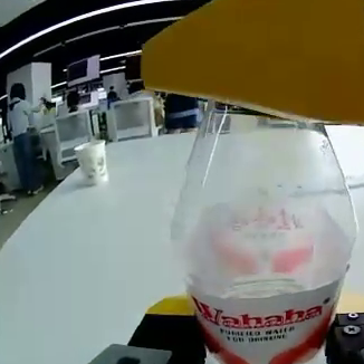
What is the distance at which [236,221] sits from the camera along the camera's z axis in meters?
0.06

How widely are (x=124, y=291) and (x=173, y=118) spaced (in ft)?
7.87

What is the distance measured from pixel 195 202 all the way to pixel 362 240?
23.8cm

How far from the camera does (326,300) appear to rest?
0.06 m

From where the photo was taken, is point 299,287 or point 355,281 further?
point 355,281

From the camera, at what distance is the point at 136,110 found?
2376mm

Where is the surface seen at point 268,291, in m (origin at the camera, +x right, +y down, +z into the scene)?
(0.022, 0.030, 0.056)

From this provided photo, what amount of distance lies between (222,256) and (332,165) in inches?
1.55

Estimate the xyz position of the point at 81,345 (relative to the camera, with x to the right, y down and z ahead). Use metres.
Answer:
(-0.095, 0.125, 0.147)

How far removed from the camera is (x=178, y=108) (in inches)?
95.29

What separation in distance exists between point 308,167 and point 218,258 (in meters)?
0.03

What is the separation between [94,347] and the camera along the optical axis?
0.477 feet

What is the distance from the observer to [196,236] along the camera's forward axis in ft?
0.21

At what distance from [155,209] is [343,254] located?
0.31m

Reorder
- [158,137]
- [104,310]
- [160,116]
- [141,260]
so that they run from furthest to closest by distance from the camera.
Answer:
1. [160,116]
2. [158,137]
3. [141,260]
4. [104,310]

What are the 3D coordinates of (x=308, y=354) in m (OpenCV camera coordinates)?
(0.043, 0.068, 0.064)

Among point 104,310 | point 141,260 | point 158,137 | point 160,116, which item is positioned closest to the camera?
point 104,310

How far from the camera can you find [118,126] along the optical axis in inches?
96.52

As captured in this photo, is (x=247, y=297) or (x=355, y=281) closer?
(x=247, y=297)

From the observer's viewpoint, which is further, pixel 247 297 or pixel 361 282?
pixel 361 282

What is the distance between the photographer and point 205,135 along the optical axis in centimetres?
6.3

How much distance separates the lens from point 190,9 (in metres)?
3.88
